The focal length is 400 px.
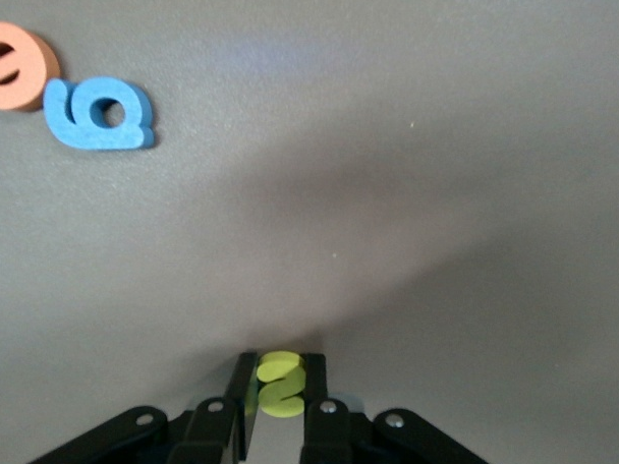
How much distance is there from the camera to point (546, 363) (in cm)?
16.2

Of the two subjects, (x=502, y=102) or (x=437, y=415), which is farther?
(x=437, y=415)

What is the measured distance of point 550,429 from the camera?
0.168 meters

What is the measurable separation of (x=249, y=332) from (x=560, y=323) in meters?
0.126

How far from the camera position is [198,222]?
148 millimetres

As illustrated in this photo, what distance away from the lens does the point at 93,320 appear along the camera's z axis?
0.155 m

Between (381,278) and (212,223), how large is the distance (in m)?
0.068

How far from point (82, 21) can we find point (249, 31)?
57mm

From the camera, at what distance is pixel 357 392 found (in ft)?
0.536

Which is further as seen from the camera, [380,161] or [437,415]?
[437,415]

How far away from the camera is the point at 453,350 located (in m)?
0.160

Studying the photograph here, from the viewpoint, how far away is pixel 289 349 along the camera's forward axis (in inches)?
6.27

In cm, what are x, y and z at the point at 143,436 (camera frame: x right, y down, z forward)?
(-4.4, 5.4, 10.3)

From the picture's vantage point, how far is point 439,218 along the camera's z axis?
15.0 cm

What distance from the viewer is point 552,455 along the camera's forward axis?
0.561 ft

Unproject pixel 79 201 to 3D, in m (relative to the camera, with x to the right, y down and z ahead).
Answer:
(-0.086, -0.011, 0.146)

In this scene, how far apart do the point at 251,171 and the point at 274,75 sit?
0.035 meters

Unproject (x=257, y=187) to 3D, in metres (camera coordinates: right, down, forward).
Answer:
(-0.019, -0.016, 0.146)

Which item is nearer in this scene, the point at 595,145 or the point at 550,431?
the point at 595,145

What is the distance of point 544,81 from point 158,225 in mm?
151

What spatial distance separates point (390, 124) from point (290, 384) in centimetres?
10.4
